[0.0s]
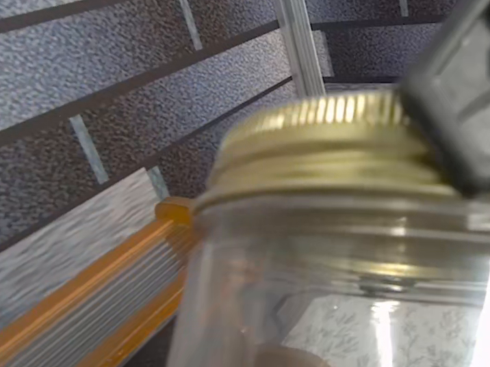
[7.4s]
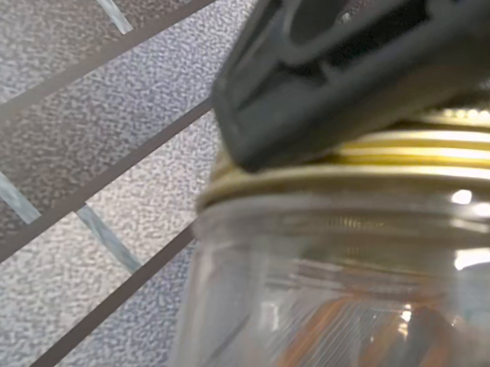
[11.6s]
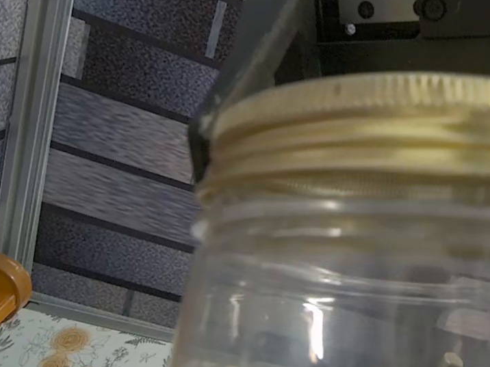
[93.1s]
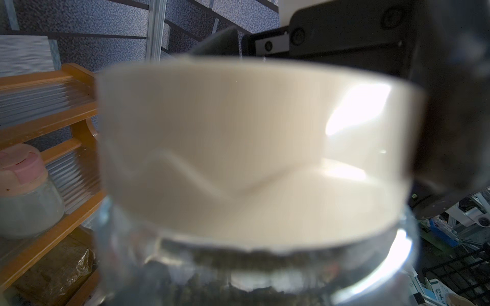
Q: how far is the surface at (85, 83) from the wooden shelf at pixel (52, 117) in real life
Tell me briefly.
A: They're about 9.9 cm apart.
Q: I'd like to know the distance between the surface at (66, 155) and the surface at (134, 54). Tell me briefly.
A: About 39.0 cm.
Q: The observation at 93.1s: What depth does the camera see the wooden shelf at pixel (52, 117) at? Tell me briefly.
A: Roughly 22.0 cm.
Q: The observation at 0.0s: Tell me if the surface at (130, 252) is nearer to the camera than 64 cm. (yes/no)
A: yes
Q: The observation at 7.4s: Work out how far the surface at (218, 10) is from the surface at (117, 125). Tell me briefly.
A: Best guess: 15.3 cm.
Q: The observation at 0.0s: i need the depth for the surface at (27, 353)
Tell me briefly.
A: Roughly 37.0 cm from the viewpoint.
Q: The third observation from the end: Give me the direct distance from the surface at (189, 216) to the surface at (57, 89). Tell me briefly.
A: Close to 15.3 cm.
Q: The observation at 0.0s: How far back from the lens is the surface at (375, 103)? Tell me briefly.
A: About 5.5 cm from the camera.
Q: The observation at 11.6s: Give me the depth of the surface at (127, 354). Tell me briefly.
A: Estimated at 72.4 cm.
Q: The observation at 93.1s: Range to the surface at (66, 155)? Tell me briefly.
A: Its depth is about 33.6 cm.
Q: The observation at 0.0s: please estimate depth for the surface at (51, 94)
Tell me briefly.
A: Around 53.0 cm.
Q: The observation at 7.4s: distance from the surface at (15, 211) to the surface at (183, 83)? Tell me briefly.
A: The distance is about 16.9 cm.
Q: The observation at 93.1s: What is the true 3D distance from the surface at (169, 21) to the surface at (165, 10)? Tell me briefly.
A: Estimated: 2.8 cm.
